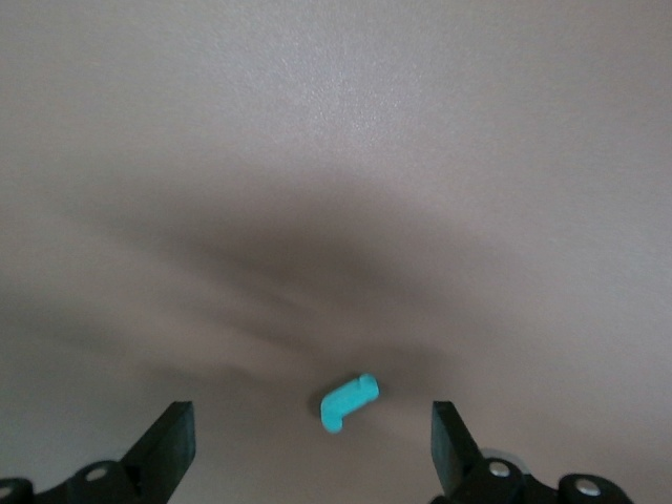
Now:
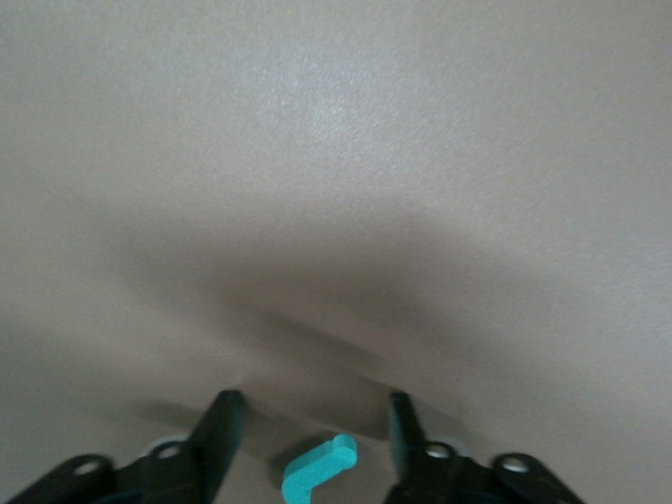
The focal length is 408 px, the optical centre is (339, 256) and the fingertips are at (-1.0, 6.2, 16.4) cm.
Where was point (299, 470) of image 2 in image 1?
[334, 400]
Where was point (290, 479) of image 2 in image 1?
[327, 407]
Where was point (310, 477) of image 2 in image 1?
[342, 405]
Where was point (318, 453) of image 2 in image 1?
[348, 387]
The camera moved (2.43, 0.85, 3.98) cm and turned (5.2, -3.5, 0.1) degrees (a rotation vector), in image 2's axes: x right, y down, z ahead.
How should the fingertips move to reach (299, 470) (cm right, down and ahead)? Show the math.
Same point in image 1: (334, 400)
Lens distortion: small
With the camera's turn undone = (334, 400) rotated by (-5.2, 3.5, -0.1) degrees = (360, 443)
Parallax in x = 360 - 299 = 61 px
Pixels from centre = 360 - 339 = 21 px
Depth = (focal length × move right - pixels from centre × move ahead) / parallax = (408 × 2.43 - 21 × 3.98) / 61 = (991.44 - 83.58) / 61 = 907.86 / 61 = 14.9 cm
Right of the camera = (x - centre x) × depth / focal length = (299 - 339) × 14.9 / 408 = -1.5 cm
Down from the camera = (y - centre y) × depth / focal length = (470 - 256) × 14.9 / 408 = 7.8 cm
Offset = (right, down, depth) - fingertips = (-1.5, 7.8, 14.9) - (-1.0, 6.2, 16.4) = (-0.5, 1.6, -1.5) cm
If I closed now, would that point be between the fingertips? maybe
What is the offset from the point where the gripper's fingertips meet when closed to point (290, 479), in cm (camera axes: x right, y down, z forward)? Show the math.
Same point in image 1: (327, 407)
Lens distortion: small
With the camera's turn undone = (327, 407) rotated by (-5.2, 3.5, -0.1) degrees = (352, 451)
Parallax in x = 352 - 290 = 62 px
Pixels from centre = 352 - 339 = 13 px
Depth = (focal length × move right - pixels from centre × move ahead) / parallax = (408 × 2.43 - 13 × 3.98) / 62 = (991.44 - 51.74) / 62 = 939.7 / 62 = 15.2 cm
Right of the camera = (x - centre x) × depth / focal length = (290 - 339) × 15.2 / 408 = -1.8 cm
Down from the camera = (y - centre y) × depth / focal length = (479 - 256) × 15.2 / 408 = 8.3 cm
Offset = (right, down, depth) - fingertips = (-1.8, 8.3, 15.2) - (-1.0, 6.2, 16.4) = (-0.8, 2.1, -1.2) cm
If I closed now, would that point be between the fingertips? no
